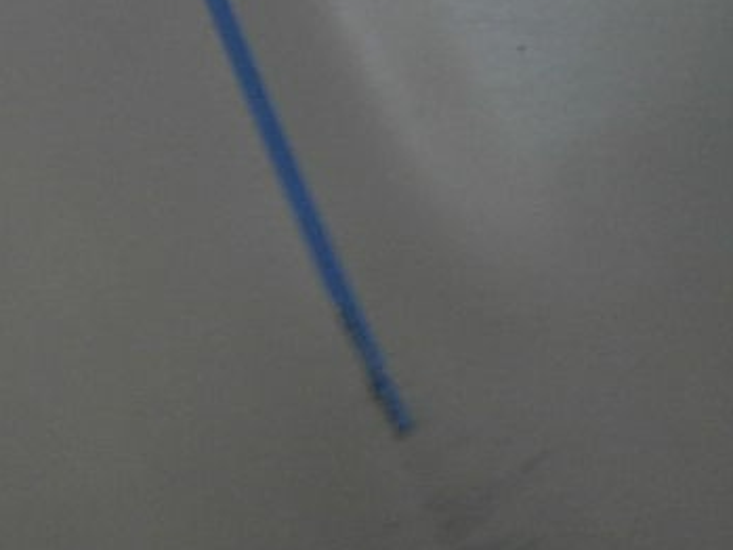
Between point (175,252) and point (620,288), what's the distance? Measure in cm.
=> Straight line: 18.1cm.
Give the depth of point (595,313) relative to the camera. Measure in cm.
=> Approximately 40.2cm.
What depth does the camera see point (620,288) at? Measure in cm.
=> About 40.6cm from the camera.
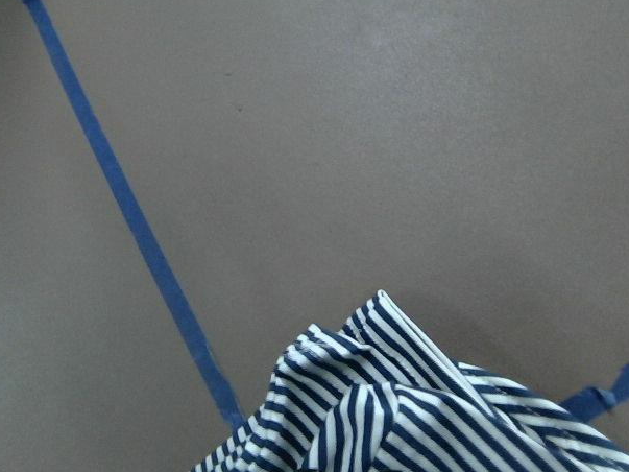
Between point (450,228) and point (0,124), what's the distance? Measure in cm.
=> Straight line: 26.0cm.
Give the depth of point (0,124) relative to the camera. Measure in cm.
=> Approximately 27.9cm.
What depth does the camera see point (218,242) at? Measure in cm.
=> About 22.6cm from the camera.
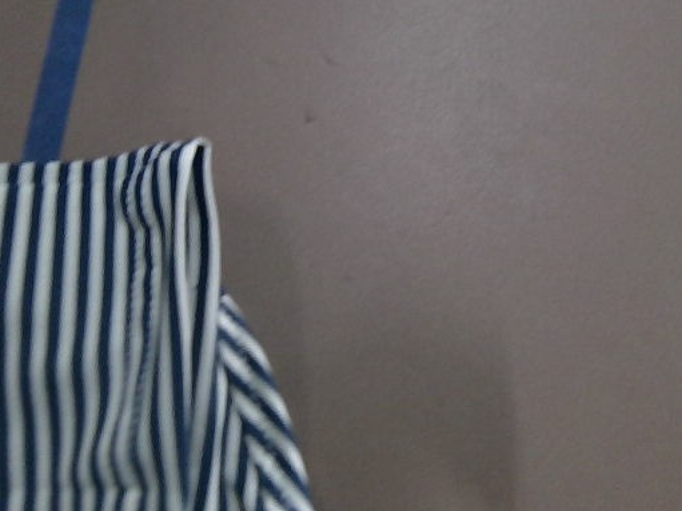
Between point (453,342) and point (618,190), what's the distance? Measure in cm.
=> Straight line: 7.9cm.
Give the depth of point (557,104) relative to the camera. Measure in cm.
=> Approximately 20.8cm.
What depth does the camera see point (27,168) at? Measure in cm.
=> About 17.0cm from the camera.
